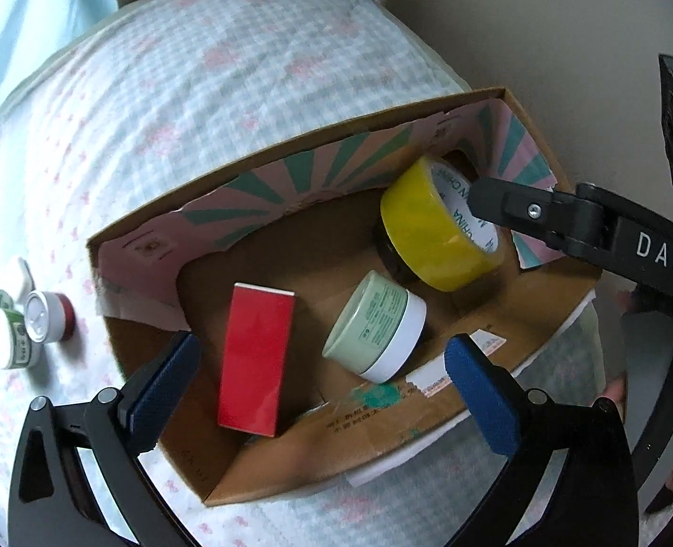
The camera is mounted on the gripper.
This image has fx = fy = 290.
(1) Which is closer to where the photo was taken from, the surface at (x=225, y=38) or the surface at (x=410, y=118)? Answer in a sentence.
Solution: Out of the surface at (x=225, y=38) and the surface at (x=410, y=118), closest to the camera is the surface at (x=410, y=118).
(2) Is the gap between the camera and the surface at (x=200, y=118) smaller than 50 centimeters? Yes or no?
Solution: Yes.
(3) How far back from the lens is the surface at (x=390, y=117)? Answer in a sentence.
Solution: From where the picture was taken, the surface at (x=390, y=117) is about 15.2 centimeters away.
(4) Tell me the distance between the camera and the surface at (x=157, y=215). Answer in a sentence.
Solution: The surface at (x=157, y=215) sits 13.7 centimeters from the camera.
(5) Can you tell how far the surface at (x=477, y=133) is from the camera? Answer in a sentence.
Solution: The distance from the camera to the surface at (x=477, y=133) comes out to 21.3 centimeters.
(6) Estimate how far from the lens the surface at (x=102, y=304) is. Answer in a sentence.
Solution: The z-distance from the camera to the surface at (x=102, y=304) is 12.2 centimeters.
